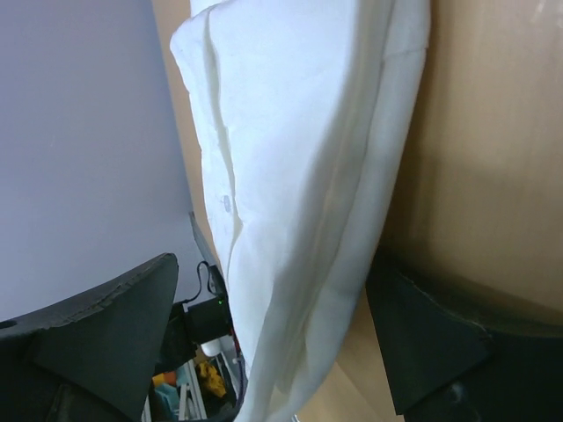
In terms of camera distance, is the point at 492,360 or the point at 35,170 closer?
the point at 492,360

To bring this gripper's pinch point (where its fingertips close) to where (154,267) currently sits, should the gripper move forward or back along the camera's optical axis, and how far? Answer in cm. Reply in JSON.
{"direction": "back", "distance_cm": 2.7}

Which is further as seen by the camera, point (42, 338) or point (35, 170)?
point (35, 170)

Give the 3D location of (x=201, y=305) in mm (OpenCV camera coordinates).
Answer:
(-126, 141, 530)

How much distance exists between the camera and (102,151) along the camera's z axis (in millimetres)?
640

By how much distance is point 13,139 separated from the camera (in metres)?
0.575

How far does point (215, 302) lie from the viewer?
535 millimetres

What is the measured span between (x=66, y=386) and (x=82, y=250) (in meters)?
0.724

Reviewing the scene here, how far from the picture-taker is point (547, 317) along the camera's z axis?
0.081 metres

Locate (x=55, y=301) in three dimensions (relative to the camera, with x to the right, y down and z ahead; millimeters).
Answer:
(-474, 183, 717)

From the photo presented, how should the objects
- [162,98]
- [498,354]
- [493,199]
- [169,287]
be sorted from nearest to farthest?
[498,354], [493,199], [169,287], [162,98]

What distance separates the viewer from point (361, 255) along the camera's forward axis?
0.113 m

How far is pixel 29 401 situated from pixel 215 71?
155 mm

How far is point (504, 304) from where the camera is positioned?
91mm

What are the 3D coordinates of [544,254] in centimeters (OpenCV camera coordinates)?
(5.9, 0.9, 7.7)

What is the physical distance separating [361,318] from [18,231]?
0.707m

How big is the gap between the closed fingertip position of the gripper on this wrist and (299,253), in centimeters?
4.1

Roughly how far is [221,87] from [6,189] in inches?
24.61

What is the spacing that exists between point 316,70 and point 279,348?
0.095 metres

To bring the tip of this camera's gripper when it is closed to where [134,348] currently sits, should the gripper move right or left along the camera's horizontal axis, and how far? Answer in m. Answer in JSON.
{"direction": "left", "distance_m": 0.040}

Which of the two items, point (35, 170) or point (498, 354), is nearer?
point (498, 354)

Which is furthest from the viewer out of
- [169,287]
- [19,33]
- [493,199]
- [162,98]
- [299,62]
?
[162,98]

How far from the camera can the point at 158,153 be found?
2.246ft

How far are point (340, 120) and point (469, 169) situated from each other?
0.036m

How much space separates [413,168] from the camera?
0.107 metres

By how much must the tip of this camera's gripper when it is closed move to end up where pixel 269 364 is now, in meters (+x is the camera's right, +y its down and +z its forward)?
(0.000, 0.036, -0.021)

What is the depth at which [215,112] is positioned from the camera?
0.189m
